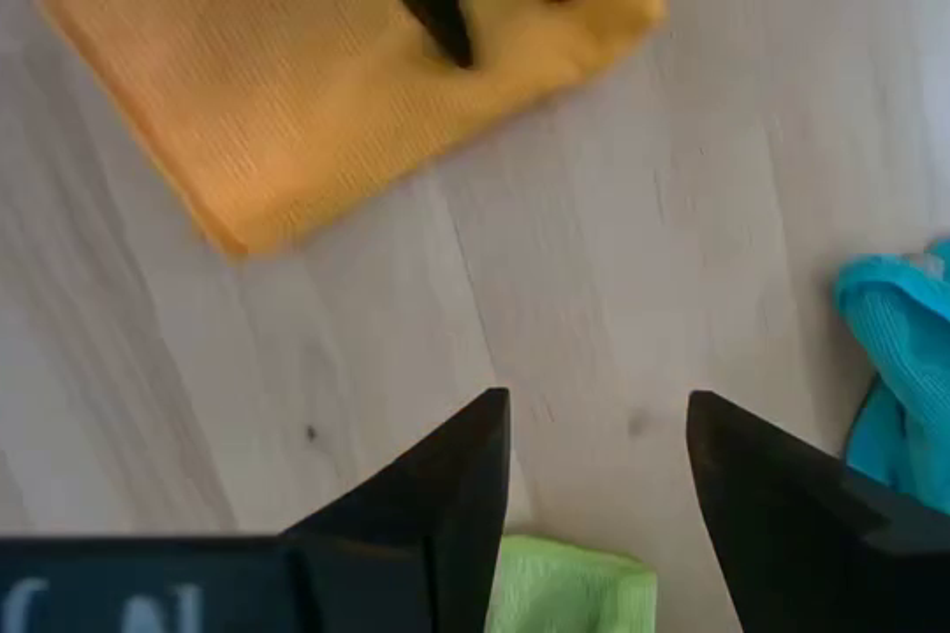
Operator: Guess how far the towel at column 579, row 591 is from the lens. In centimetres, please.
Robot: 20.7 cm.
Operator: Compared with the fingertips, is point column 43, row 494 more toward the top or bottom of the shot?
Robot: Bottom.
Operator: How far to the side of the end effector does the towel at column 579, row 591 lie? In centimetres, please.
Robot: 0.4 cm to the left.
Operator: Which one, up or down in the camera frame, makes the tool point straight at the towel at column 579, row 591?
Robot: Down.
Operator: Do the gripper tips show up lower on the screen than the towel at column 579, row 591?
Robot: No.
